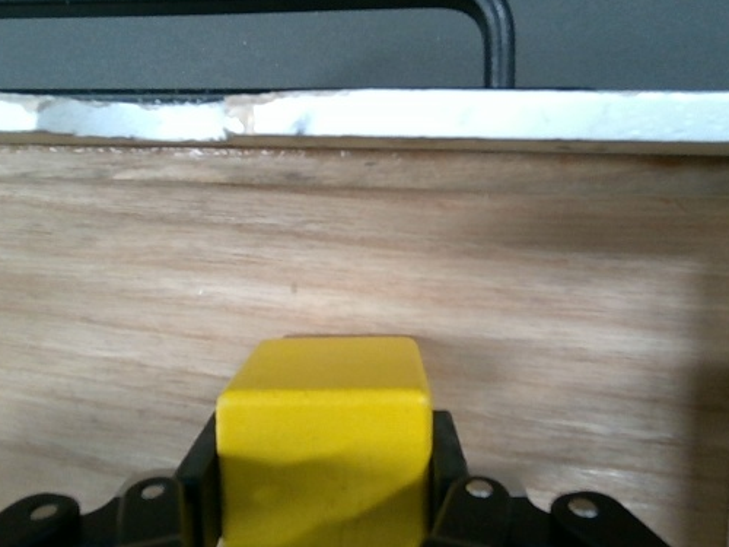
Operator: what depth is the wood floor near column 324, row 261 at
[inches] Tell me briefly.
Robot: The distance from the camera to the wood floor near column 324, row 261 is 7.0 in.
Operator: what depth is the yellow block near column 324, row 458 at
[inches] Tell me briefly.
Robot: The distance from the camera to the yellow block near column 324, row 458 is 5.2 in.
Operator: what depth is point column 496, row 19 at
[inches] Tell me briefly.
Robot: The distance from the camera to point column 496, row 19 is 5.3 in.
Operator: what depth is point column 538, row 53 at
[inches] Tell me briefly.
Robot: The distance from the camera to point column 538, row 53 is 10.0 in.
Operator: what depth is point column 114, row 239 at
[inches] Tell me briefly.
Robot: The distance from the camera to point column 114, row 239 is 7.2 in.
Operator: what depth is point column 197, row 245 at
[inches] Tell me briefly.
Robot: The distance from the camera to point column 197, row 245 is 7.1 in.
